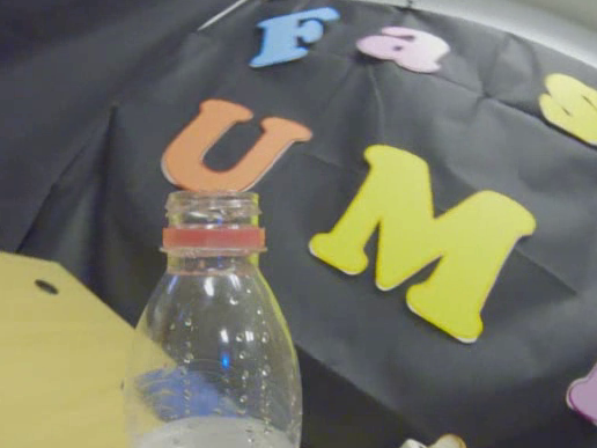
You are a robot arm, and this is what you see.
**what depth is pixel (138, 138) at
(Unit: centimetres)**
92.7 cm

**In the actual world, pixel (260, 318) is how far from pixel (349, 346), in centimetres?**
51.5 cm

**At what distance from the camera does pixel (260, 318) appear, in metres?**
0.107 m

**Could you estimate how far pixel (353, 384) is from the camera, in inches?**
21.5 in

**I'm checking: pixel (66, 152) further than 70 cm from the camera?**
Yes

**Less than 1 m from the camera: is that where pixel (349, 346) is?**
Yes

